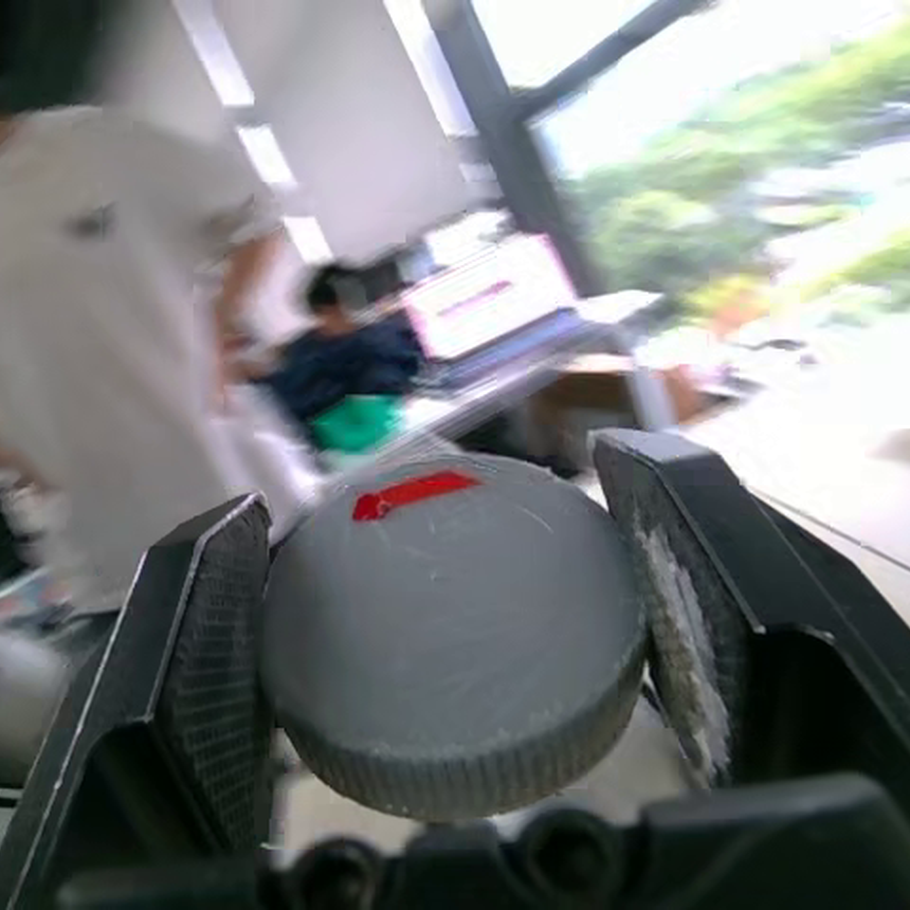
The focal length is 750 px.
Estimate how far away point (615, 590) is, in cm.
8.4
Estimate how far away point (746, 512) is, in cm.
7.0
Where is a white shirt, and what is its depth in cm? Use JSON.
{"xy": [23, 283], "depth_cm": 95.7}
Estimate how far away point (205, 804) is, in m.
0.069
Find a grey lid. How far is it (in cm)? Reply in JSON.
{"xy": [454, 643], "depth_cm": 8.2}
